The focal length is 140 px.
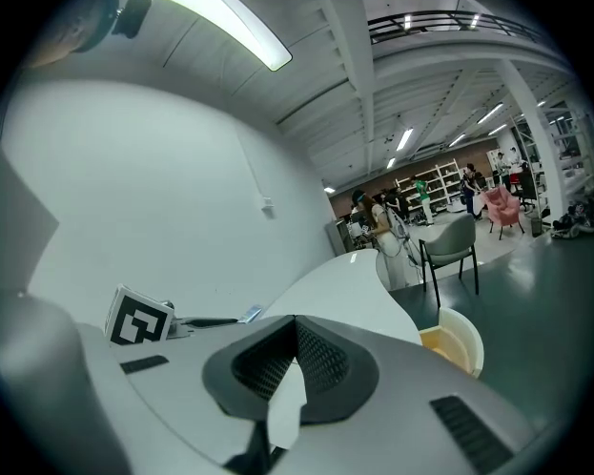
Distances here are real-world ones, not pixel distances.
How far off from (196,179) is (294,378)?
0.844 metres

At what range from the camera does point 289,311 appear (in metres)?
0.588

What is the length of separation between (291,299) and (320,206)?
1.578 metres

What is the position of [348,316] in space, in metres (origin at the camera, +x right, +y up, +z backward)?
(0.170, -0.257, -0.421)

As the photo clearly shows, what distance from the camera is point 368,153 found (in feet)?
11.430

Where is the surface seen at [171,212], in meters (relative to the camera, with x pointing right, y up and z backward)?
(-0.484, 0.103, -0.450)

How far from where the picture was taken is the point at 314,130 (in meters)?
2.161

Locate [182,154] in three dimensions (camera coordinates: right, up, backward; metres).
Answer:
(-0.547, 0.408, -0.535)

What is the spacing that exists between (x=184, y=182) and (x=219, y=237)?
11.61 inches

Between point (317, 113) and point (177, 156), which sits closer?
point (177, 156)

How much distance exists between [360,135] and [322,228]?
2528mm

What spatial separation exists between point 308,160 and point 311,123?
618mm

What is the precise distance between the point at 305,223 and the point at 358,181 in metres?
4.549

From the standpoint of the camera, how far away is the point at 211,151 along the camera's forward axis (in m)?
0.691

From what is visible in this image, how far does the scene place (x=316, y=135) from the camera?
2.337 m

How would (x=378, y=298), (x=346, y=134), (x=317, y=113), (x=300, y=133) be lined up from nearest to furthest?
(x=378, y=298), (x=317, y=113), (x=300, y=133), (x=346, y=134)

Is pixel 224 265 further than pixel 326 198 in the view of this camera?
No

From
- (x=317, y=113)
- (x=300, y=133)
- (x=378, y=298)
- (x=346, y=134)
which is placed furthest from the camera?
(x=346, y=134)

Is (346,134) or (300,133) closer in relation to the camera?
(300,133)

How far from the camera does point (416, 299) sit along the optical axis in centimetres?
117.2

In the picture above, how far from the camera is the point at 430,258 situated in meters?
0.955

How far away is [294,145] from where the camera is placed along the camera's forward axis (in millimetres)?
1996

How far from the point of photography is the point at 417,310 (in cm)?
104.0
